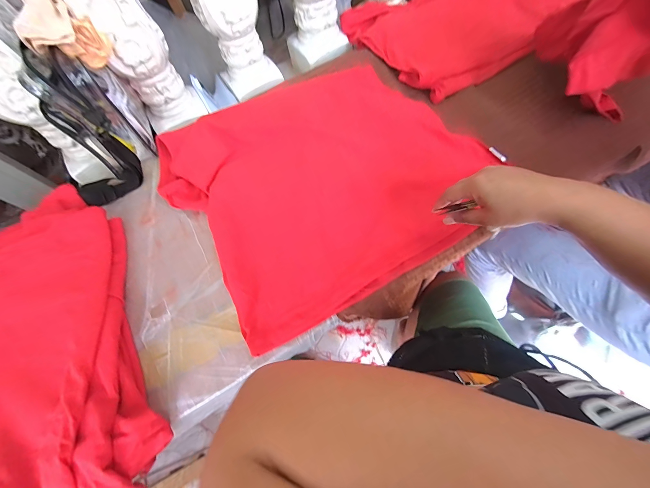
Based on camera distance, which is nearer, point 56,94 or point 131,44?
point 56,94

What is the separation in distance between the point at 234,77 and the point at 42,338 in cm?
63.9

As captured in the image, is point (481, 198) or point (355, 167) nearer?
point (481, 198)

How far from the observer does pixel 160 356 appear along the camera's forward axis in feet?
1.371

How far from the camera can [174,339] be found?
42.5cm

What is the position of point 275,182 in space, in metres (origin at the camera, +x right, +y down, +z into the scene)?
(-0.089, -0.109, 0.496)

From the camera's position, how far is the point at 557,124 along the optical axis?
54.1cm

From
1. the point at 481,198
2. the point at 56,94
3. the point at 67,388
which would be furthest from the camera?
the point at 56,94

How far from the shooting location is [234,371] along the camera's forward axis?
0.396 metres

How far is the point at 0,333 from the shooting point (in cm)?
43.3

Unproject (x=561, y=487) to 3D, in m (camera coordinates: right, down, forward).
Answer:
(0.091, 0.093, 0.107)

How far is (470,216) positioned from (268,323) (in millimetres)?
309

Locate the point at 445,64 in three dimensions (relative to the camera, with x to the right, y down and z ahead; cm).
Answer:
(24.1, -35.8, 55.7)

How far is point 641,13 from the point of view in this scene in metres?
0.368

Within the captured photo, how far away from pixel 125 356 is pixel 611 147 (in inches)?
35.45

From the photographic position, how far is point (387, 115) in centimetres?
53.3

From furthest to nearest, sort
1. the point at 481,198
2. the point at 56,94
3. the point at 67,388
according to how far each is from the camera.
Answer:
the point at 56,94 > the point at 67,388 > the point at 481,198

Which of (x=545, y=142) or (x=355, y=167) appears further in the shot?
(x=545, y=142)

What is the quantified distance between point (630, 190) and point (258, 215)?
95.5cm

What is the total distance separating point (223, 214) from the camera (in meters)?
0.476

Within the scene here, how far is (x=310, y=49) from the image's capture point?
2.310ft

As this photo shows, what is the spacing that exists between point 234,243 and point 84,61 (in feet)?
1.261

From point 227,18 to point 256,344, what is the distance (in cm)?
60.6
